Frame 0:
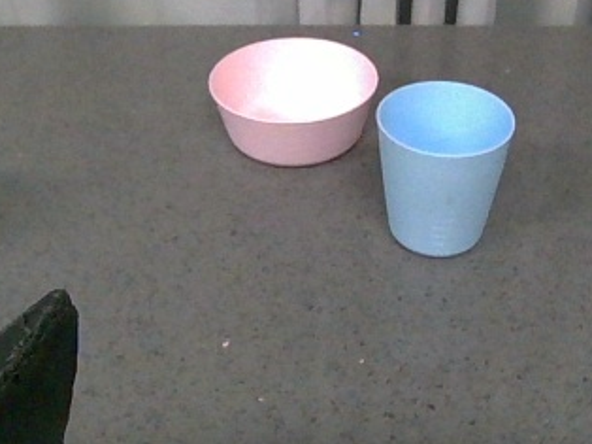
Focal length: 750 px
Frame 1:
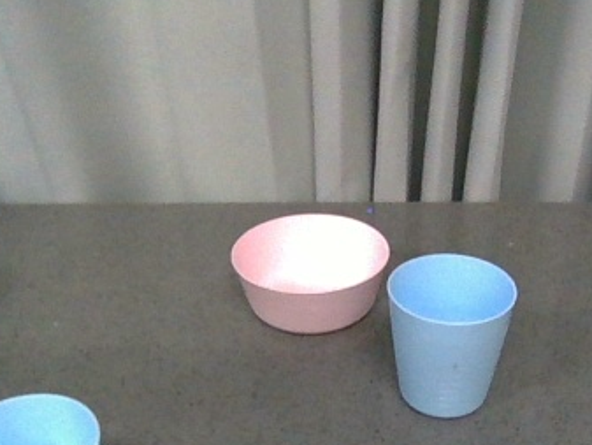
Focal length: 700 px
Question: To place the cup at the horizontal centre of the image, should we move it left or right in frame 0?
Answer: Left.

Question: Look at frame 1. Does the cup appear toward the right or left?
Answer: Right.

